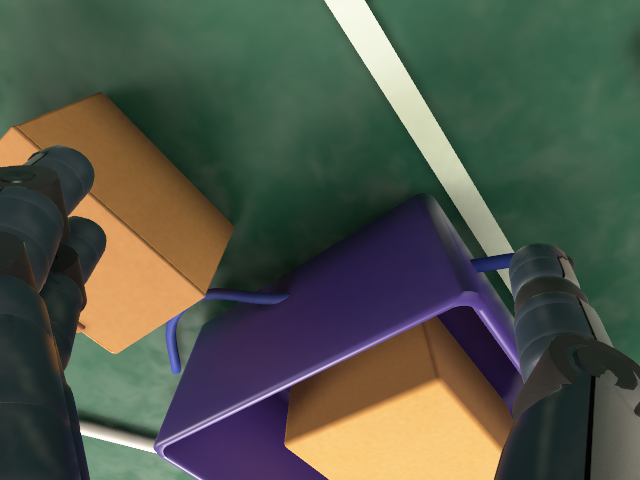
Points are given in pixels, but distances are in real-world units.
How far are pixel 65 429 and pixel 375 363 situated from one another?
0.937 feet

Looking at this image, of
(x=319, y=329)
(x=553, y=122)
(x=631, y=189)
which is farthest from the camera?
(x=631, y=189)

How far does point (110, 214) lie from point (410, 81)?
0.689 feet

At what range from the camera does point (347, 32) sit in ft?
0.84

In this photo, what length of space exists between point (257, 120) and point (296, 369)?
177 millimetres

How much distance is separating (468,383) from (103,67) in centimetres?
36.7

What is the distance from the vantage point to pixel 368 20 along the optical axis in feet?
0.82

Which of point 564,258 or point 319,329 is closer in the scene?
point 564,258

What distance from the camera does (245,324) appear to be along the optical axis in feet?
1.09

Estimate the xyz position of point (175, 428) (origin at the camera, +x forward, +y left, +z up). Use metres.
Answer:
(0.284, 0.104, -0.136)

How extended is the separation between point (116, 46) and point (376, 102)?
0.596 feet

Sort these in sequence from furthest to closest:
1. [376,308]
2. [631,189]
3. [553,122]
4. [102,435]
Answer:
[102,435] > [631,189] > [553,122] > [376,308]

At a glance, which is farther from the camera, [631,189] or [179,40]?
[631,189]

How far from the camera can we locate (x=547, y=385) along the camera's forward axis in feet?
0.26

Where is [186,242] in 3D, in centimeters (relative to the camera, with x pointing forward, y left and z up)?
(27.2, 9.2, -0.2)

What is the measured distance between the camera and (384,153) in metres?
0.30

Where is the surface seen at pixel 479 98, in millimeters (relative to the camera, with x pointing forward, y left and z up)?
(277, -112, 99)

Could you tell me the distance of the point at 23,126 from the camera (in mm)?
209

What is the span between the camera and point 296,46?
0.26 meters

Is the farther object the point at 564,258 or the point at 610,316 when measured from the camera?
the point at 610,316

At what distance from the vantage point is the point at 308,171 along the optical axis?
0.31m

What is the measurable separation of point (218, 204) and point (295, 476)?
27.8 centimetres

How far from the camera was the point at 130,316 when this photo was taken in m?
0.27
